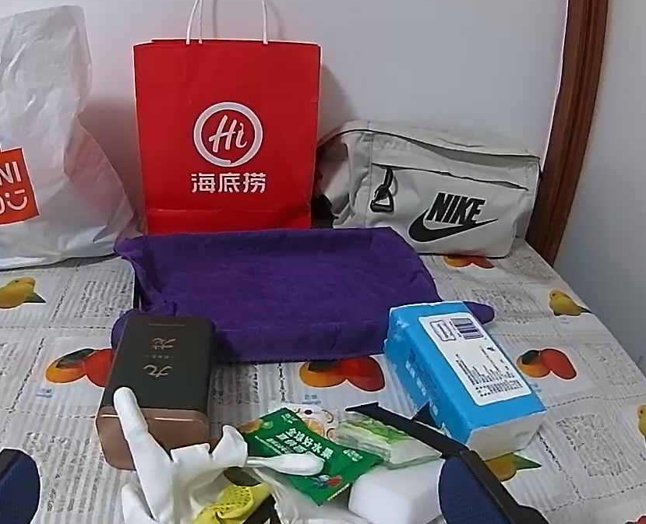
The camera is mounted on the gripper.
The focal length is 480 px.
Check the photo: how much farther is the spot at (450, 318) than the white glove seen at (171, 478), in cm? Answer in a sentence. The spot at (450, 318) sits 18.4 centimetres further back.
How long would a straight line from the dark tin seen at (163, 380) to the blue tissue pack seen at (463, 373) be, in cm? Tell me briefly. About 24.6 centimetres.
Is the white sponge block seen at (393, 497) farther from the camera than the blue tissue pack seen at (463, 373), or is it the other way around? Answer in a sentence. The blue tissue pack sits farther back.
how far is the purple fabric tray seen at (287, 282) from the white sponge block seen at (393, 497) in real life
Measure in cm. Answer in a sentence. It's about 34.0 centimetres.
Distance of the purple fabric tray seen at (287, 282) from the lens, in cm? Tell me briefly. Looks like 58.1 centimetres.
Give me the depth of the dark tin seen at (163, 380). Measure in cm. Tell me briefly. Around 32.8 centimetres.
The spot at (139, 15) vs the spot at (182, 499), which is nearer the lens? Answer in a sentence. The spot at (182, 499) is nearer.
Between the spot at (253, 461) and the spot at (591, 193), which is at greater depth? Answer in a sentence. It would be the spot at (591, 193).
